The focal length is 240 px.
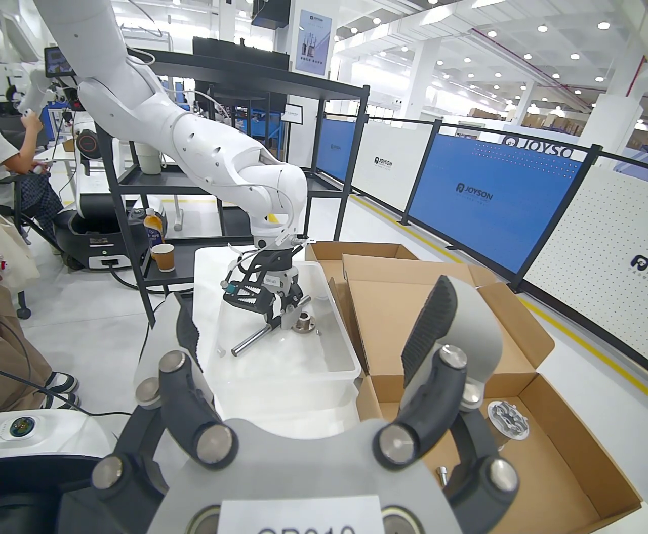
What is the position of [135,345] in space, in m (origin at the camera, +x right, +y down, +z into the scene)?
(-0.880, 0.417, 1.150)

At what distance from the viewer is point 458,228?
7.793 ft

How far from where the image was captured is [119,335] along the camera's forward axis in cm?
118.6

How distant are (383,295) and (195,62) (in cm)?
80.0

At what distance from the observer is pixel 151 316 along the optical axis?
1.021 m

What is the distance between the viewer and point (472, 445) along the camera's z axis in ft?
0.213

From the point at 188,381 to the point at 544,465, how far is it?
1.707 ft

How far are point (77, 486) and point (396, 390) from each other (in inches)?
26.34

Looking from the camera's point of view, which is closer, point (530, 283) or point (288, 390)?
point (288, 390)

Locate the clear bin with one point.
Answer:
(339, 370)

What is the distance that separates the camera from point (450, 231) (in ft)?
8.048

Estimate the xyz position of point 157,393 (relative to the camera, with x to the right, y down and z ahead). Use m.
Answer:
(-0.048, 0.041, 0.072)

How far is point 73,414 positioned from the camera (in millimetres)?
498

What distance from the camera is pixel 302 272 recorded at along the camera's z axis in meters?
0.574

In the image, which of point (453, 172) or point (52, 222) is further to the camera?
point (453, 172)

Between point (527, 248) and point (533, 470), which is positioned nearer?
point (533, 470)

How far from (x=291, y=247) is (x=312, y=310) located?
0.578ft

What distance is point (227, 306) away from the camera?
19.74 inches
